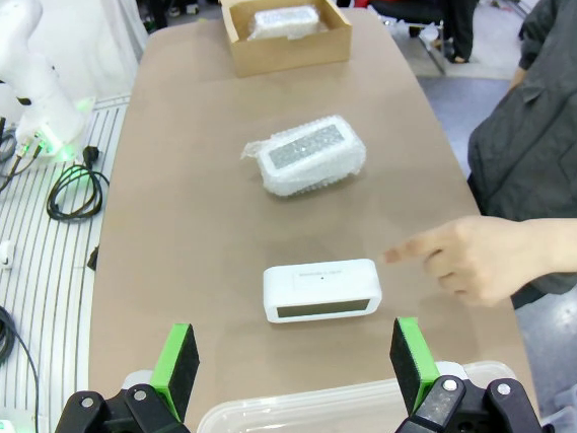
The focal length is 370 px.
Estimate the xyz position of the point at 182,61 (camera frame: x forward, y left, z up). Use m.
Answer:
(0.764, 0.240, 0.352)

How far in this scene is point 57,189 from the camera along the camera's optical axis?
737mm

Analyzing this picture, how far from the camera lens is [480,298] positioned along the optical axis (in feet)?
0.989

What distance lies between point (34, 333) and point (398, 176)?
73.1 centimetres

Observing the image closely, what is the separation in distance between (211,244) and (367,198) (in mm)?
242

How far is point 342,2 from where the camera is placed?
2143 mm

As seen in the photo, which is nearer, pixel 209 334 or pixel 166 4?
pixel 209 334

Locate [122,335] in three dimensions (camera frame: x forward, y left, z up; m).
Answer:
(0.450, 0.226, -0.160)

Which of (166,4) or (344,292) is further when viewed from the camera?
(166,4)

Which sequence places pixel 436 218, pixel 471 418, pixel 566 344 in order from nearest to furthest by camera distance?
pixel 471 418 → pixel 436 218 → pixel 566 344

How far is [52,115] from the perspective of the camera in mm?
739

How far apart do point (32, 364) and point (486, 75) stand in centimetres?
275.1

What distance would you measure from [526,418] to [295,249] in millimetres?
441

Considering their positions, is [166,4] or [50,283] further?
[166,4]

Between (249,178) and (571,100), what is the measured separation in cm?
51.4

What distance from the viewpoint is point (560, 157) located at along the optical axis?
1.488 ft

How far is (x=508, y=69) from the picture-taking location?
222.8 centimetres

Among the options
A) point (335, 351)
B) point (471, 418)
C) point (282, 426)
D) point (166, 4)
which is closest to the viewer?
point (471, 418)

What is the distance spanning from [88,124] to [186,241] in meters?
0.590

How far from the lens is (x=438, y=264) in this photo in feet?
1.062

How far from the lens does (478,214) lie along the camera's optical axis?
1.739ft

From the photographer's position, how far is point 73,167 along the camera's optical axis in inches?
29.44

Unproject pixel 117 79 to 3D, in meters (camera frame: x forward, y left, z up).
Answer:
(1.825, 0.958, 0.772)
